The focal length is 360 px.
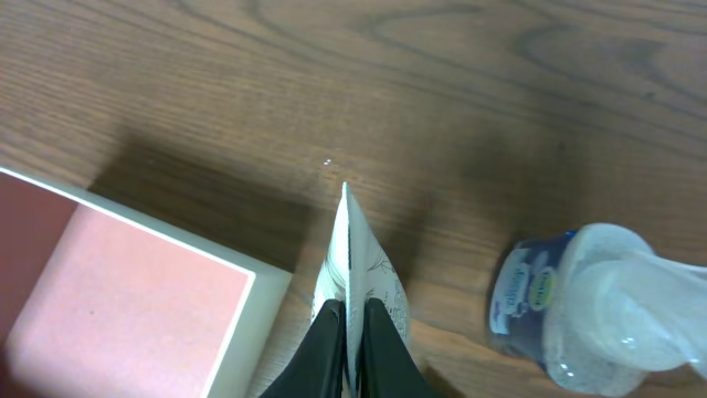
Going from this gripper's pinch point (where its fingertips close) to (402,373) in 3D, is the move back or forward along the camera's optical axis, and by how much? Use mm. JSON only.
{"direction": "back", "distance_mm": 34}

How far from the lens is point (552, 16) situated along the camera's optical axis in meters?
0.304

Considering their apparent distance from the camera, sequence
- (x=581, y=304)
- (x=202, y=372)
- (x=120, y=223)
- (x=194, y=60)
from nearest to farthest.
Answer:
(x=581, y=304)
(x=202, y=372)
(x=120, y=223)
(x=194, y=60)

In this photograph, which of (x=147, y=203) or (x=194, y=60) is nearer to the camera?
(x=147, y=203)

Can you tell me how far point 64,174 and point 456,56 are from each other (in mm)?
345

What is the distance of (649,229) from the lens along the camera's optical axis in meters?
0.263

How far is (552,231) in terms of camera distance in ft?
0.877

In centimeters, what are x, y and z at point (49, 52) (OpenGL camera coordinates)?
(-27.6, 13.3, -32.5)

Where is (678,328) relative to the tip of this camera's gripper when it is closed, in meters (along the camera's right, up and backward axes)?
(0.095, -0.003, -0.007)

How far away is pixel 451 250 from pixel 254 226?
152 mm

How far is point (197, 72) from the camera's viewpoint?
12.28 inches

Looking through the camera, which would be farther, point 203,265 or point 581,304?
point 203,265

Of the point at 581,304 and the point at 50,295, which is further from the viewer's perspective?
the point at 50,295

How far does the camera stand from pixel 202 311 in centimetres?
26.8

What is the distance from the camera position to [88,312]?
10.75 inches

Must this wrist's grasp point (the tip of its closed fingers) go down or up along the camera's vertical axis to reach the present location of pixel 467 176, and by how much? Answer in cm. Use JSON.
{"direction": "up", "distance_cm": 5.1}

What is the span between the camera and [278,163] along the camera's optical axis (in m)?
0.290

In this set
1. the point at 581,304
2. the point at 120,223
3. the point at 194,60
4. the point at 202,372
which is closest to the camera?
the point at 581,304

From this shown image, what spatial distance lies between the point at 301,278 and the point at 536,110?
9.03 inches

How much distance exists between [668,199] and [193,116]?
0.381 meters

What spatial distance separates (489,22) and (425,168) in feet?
0.470

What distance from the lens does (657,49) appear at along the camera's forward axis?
29.2cm

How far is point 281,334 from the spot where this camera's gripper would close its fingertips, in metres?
0.187

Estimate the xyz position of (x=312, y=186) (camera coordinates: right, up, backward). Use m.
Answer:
(-0.030, 0.009, -0.285)

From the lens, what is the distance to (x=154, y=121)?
0.304m

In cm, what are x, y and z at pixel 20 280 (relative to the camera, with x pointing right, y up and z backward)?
(-24.5, -6.1, -26.3)

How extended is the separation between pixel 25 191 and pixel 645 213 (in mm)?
442
